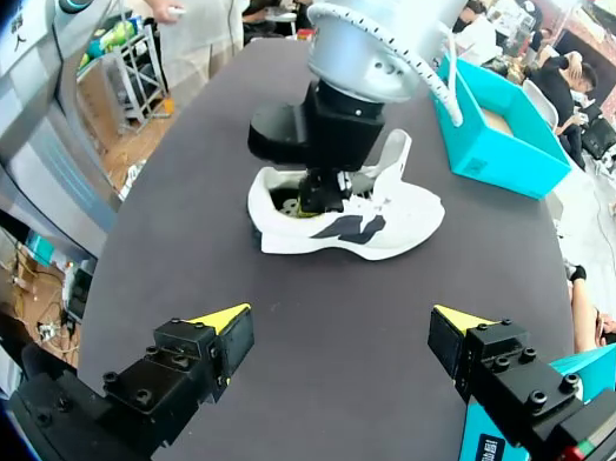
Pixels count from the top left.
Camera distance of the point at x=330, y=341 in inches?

Looks like 11.9 in.

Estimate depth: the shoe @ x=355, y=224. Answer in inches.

Depth: 11.9 in.

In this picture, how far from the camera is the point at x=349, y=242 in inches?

Depth: 13.3 in.

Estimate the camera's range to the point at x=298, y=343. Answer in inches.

Its depth is about 11.9 in.

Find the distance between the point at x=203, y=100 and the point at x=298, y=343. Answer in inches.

approx 23.2 in

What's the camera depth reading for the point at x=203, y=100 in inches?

Roughly 21.0 in.

